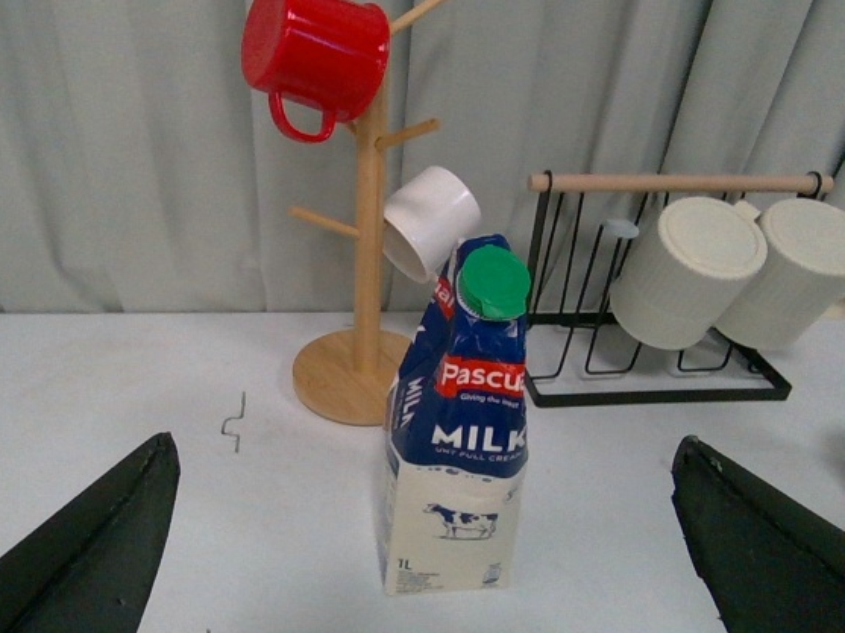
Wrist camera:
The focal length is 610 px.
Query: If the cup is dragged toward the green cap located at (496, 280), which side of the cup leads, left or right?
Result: right
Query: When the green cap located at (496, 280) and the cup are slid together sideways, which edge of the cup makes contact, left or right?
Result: right
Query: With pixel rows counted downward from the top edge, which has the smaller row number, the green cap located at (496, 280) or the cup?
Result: the cup
